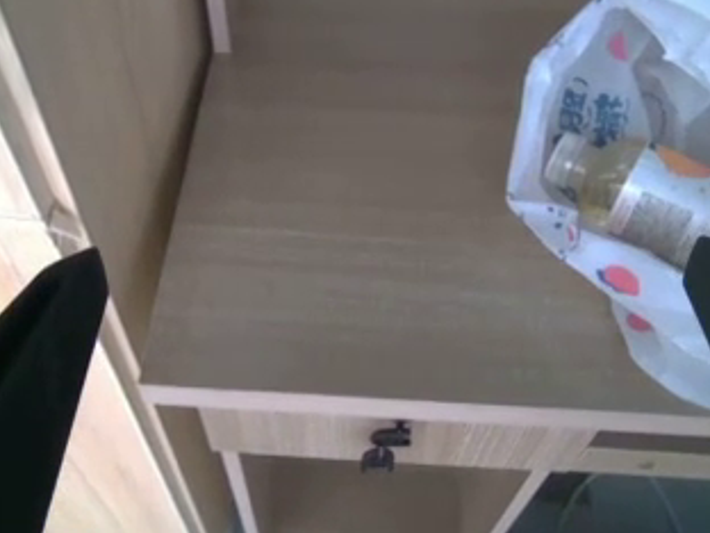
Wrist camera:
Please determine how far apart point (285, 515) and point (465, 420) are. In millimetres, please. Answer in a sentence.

Going straight from point (285, 515) to point (465, 420) covers 600 mm.

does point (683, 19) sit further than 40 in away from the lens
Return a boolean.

false

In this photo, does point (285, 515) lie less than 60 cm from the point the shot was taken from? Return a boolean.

false

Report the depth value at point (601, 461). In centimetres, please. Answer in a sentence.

The z-distance from the camera to point (601, 461) is 60.1 cm.

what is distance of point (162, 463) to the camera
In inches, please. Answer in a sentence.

The camera sees point (162, 463) at a depth of 27.8 in.

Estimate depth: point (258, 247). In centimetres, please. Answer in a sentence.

Point (258, 247) is at a depth of 55.2 cm.

